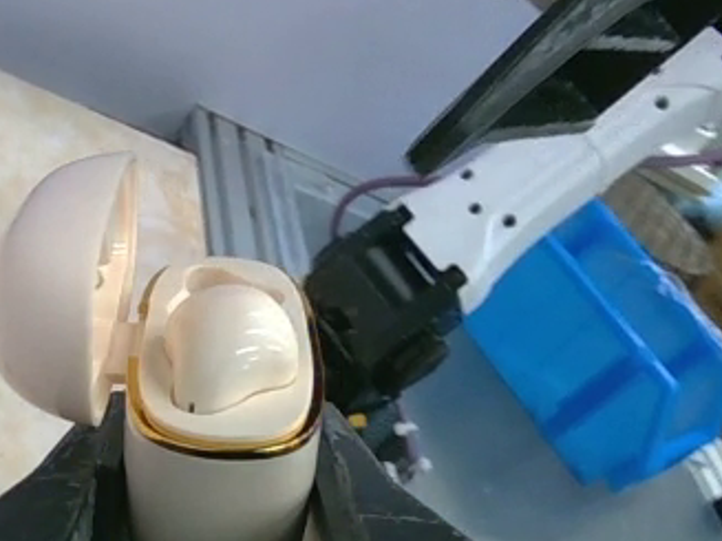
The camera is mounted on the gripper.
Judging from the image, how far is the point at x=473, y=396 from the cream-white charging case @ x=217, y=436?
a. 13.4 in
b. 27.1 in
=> b.
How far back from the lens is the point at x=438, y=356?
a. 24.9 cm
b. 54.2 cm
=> b.
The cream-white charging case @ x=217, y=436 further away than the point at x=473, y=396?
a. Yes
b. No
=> b.
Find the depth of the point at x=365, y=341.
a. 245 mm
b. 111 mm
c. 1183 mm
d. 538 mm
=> d.
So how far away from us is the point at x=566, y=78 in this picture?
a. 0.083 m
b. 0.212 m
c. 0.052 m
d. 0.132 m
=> b.
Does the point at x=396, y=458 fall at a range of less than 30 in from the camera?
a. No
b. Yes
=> b.
